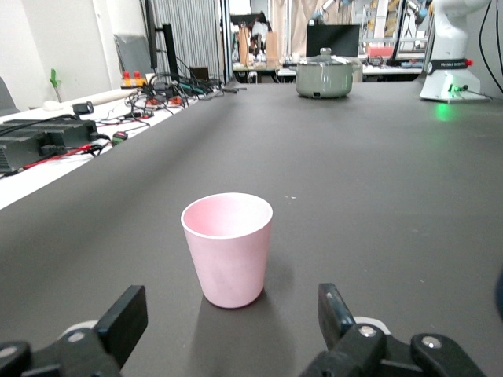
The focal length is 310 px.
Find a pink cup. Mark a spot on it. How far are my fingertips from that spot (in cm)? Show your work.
Where the fingertips would meet: pixel (234, 306), depth: about 16.4 cm
Pink cup: pixel (225, 225), depth: about 29.6 cm
Ahead = object depth - fingertip depth = 29.6 - 16.4 = 13.2 cm
Right of the fingertips: about -1.7 cm
Down from the fingertips: about -2.9 cm
Total distance = sqrt(ahead^2 + right^2 + down^2) = sqrt(13.2^2 + (-1.7)^2 + (-2.9)^2) = 13.6 cm
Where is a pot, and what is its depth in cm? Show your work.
Position in the image: (325, 74)
Edges: (296, 73), (352, 73)
Size in the image = 352 - 296 = 56 px
Physical size: about 23.4 cm
Distance from the camera = focal length * physical size / size in the image = 310 * 23.4 / 56 = 129.5 cm
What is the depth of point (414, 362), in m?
0.10
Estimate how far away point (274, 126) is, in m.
0.88
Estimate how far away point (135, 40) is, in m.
2.74
